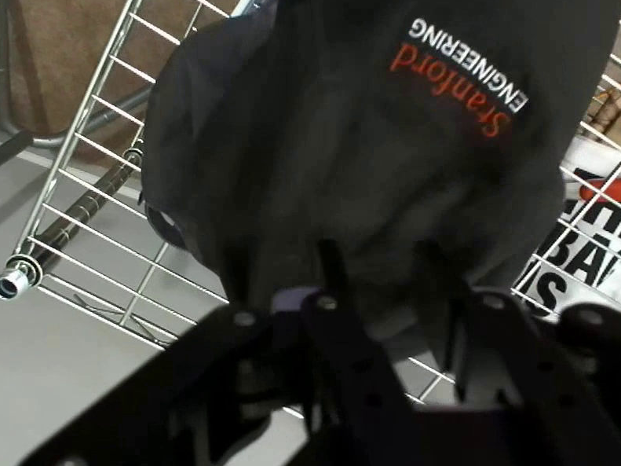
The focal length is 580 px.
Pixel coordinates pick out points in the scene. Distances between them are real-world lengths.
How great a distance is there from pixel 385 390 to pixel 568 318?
0.186 feet

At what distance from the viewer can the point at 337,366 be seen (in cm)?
9.8

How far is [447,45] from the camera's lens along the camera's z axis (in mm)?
273

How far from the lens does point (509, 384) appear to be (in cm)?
10.2

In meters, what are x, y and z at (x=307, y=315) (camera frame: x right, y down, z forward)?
(-0.001, 0.018, 0.124)

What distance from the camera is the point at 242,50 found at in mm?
327

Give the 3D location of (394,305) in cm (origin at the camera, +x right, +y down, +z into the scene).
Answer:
(4.2, 3.6, 29.2)

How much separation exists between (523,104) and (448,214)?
0.063 metres

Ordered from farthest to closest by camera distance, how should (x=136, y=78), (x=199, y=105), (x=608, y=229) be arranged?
(x=136, y=78) > (x=608, y=229) > (x=199, y=105)

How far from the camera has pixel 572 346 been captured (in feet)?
0.408

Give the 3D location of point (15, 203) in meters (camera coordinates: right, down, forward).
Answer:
(-0.579, -0.059, 1.097)

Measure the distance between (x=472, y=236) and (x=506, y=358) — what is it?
192 millimetres

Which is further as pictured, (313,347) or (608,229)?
(608,229)

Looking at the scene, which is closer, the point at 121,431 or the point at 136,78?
the point at 121,431

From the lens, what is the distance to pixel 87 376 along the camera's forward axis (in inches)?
30.72

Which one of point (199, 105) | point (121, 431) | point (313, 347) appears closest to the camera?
point (121, 431)

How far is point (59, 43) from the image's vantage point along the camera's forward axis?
4.176 ft

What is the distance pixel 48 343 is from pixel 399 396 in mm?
828

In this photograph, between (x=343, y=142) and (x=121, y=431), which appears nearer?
(x=121, y=431)

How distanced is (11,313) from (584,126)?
813 mm

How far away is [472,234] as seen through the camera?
290 millimetres

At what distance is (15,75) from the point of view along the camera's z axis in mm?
1293

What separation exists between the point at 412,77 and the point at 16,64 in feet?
4.203
